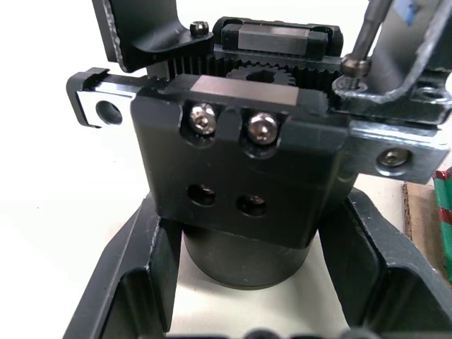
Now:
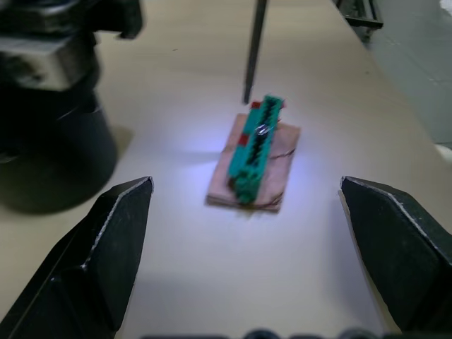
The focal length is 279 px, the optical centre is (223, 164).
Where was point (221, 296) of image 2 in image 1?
out of view
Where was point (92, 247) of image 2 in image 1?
on the gripper
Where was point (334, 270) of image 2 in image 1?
out of view
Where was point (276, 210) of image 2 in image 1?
out of view
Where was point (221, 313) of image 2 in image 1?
out of view
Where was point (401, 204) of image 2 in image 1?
on the gripper
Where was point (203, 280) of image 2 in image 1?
out of view
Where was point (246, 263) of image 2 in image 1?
out of view
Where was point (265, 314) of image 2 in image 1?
out of view
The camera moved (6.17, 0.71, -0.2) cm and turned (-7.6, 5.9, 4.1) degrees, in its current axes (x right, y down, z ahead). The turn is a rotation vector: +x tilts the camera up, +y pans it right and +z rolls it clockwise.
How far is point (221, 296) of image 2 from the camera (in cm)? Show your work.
In image 1: out of view, so can't triangulate
Estimated depth ≈ 8.1 cm
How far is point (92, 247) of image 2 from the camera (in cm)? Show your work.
In image 1: it moves with the camera, so can't triangulate
Estimated depth ≈ 6.1 cm
